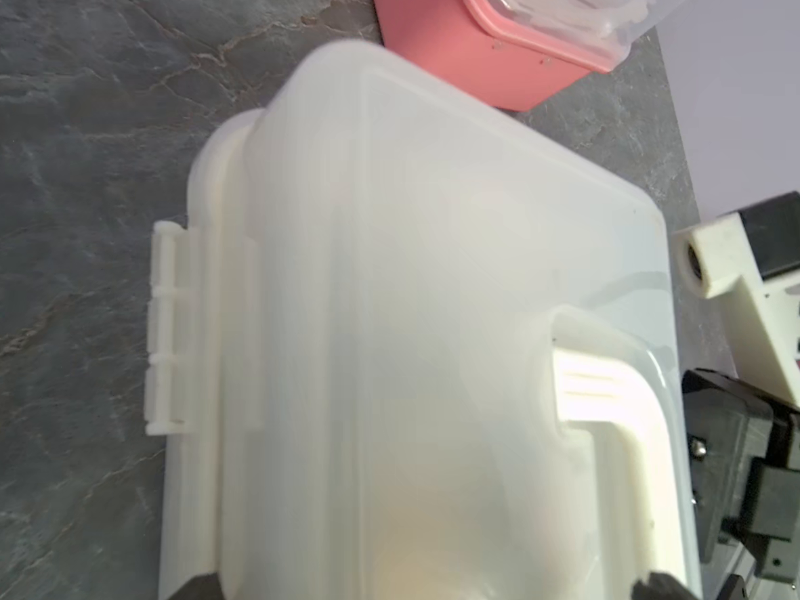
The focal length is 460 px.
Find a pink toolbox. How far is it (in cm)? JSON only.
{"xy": [509, 18], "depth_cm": 22.1}
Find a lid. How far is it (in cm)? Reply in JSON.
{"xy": [567, 1], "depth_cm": 23.4}
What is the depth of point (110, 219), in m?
0.168
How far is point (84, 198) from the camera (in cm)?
16.3
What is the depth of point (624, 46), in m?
0.285
